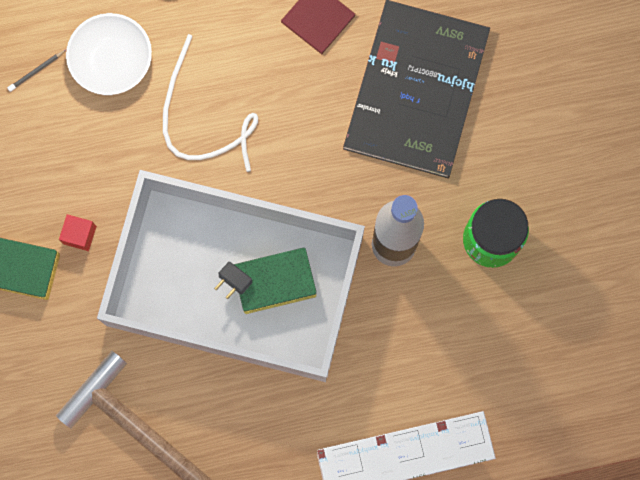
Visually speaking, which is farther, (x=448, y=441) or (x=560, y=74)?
(x=560, y=74)

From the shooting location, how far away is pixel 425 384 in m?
1.762

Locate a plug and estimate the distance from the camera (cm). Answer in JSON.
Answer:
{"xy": [234, 279], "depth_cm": 173.7}

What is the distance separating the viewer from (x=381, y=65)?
1.828 meters

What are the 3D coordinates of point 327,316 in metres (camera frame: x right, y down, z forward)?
(0.010, 0.101, 1.776)

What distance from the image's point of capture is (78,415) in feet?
5.687

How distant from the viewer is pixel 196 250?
179.3cm

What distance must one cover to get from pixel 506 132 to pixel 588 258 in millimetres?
203

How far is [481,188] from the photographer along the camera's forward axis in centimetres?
181.2

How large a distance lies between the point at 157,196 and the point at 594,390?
63.4cm

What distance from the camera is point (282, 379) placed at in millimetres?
1763

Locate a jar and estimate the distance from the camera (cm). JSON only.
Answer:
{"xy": [495, 233], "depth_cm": 170.4}

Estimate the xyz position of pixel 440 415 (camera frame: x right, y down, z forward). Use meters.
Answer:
(0.157, 0.229, 1.754)

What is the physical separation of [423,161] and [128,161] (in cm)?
39.8

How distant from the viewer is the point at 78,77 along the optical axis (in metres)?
1.815

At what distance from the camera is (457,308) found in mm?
1781

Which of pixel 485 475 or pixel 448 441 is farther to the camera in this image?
pixel 485 475

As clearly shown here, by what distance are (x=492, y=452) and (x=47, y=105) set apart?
2.580ft
